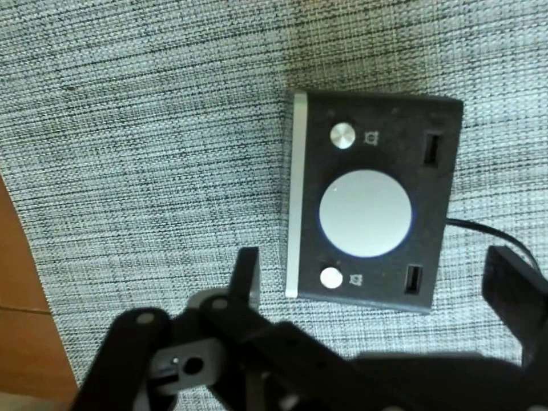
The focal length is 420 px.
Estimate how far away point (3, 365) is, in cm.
33.5
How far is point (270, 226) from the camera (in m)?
0.257
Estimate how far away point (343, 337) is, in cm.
27.5
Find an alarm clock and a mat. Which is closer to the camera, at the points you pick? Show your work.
Alarm clock: pixel (374, 206), depth: about 17.6 cm
Mat: pixel (155, 171), depth: about 25.8 cm
Depths: 17.6 < 25.8
Answer: alarm clock
